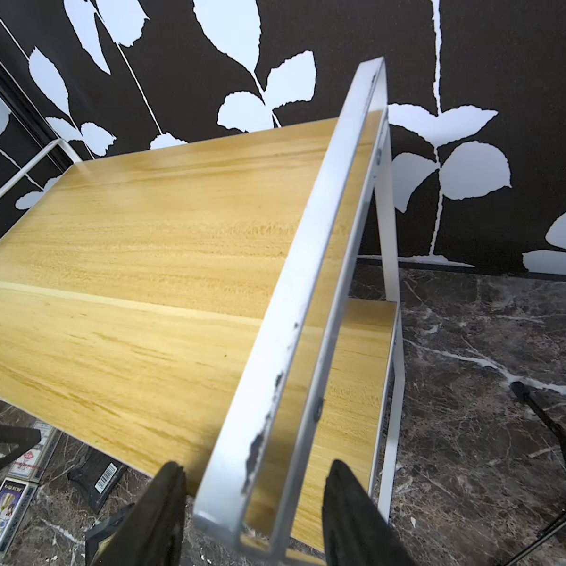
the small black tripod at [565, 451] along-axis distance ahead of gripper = 0.142 metres
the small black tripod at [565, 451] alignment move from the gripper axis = Right 0.294 metres; down 0.169 metres
